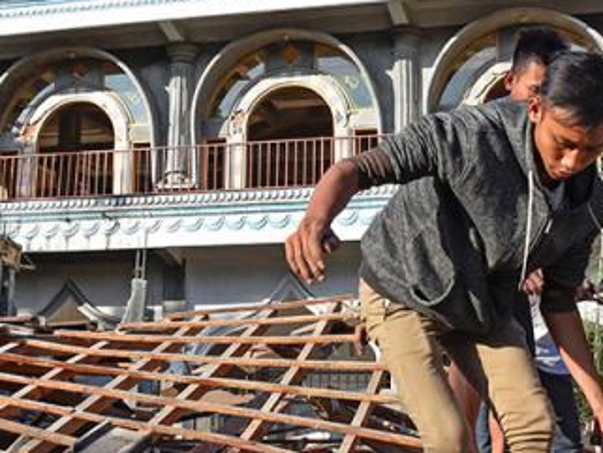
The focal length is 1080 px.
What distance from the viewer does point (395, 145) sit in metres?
2.93

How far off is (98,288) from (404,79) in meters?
5.93

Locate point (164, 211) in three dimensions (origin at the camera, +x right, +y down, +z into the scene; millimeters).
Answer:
(-2016, -233, 16258)

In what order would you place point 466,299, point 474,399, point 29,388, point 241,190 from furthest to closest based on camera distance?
point 241,190 > point 29,388 > point 474,399 > point 466,299

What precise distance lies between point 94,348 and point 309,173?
11151mm

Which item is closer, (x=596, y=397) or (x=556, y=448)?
(x=596, y=397)

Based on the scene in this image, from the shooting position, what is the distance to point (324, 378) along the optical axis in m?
9.70

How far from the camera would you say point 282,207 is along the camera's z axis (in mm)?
15686

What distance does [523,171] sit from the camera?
117 inches

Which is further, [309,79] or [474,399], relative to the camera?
[309,79]

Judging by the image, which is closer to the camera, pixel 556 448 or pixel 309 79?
pixel 556 448

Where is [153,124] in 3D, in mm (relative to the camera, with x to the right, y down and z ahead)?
(-2352, -1630, 17470)

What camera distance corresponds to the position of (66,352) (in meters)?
6.19

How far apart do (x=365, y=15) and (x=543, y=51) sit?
500 inches

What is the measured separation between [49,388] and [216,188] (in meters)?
11.3

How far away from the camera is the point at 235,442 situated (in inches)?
189

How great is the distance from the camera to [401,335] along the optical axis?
9.99 ft

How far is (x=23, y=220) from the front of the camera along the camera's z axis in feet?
55.4

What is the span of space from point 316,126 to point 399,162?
54.8 feet

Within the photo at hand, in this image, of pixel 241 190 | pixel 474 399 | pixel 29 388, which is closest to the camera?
pixel 474 399

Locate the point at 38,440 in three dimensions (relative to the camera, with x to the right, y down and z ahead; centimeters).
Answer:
(-112, 92, 479)

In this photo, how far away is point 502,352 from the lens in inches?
120

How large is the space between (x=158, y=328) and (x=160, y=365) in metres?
0.53
